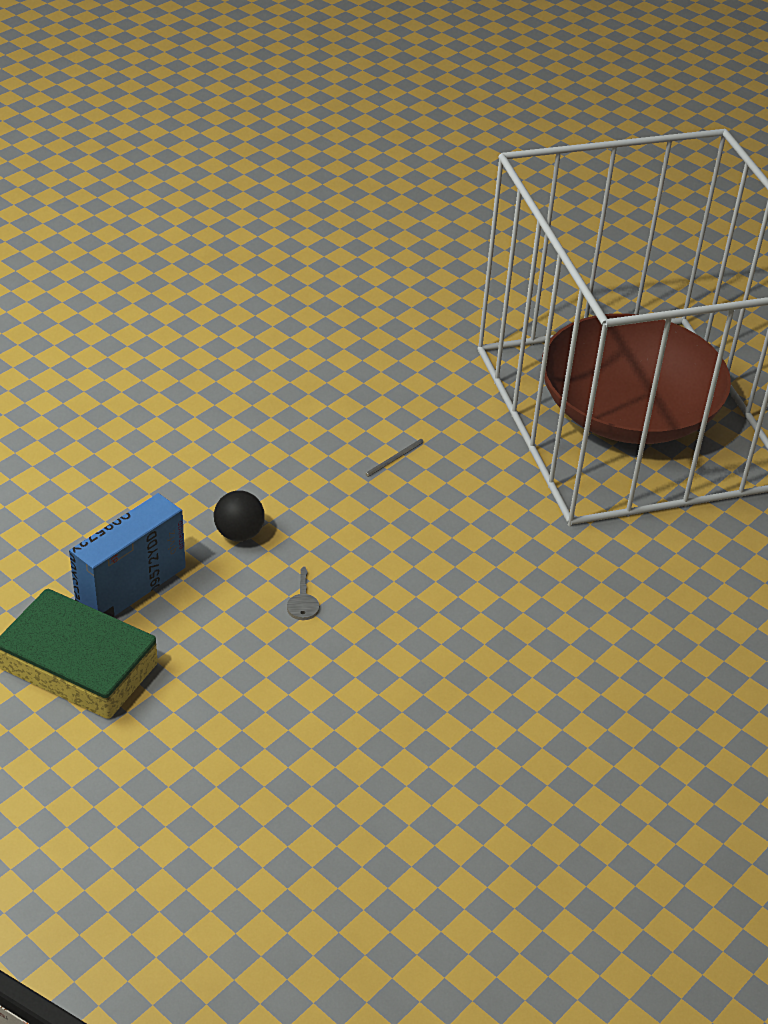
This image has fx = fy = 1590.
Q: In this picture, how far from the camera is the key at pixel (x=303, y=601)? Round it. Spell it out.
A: one hundred twenty-nine centimetres
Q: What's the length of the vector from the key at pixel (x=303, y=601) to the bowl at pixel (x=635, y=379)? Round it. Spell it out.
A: forty-three centimetres
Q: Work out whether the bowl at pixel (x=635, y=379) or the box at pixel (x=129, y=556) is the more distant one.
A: the bowl
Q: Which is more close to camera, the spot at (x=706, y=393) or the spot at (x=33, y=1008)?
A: the spot at (x=33, y=1008)
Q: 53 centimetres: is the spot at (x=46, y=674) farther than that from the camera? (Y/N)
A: Y
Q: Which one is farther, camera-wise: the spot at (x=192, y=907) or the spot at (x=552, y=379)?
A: the spot at (x=552, y=379)
